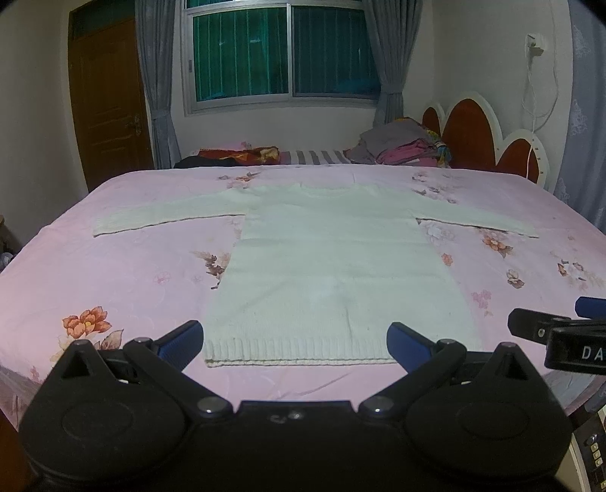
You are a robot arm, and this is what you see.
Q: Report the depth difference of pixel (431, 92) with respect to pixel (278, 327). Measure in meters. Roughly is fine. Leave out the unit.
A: 1.55
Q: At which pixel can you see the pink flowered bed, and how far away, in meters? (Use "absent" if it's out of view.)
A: (114, 273), 0.42m
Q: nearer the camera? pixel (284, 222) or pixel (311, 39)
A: pixel (284, 222)
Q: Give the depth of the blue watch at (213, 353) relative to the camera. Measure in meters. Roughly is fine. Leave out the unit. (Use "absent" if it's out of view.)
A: absent
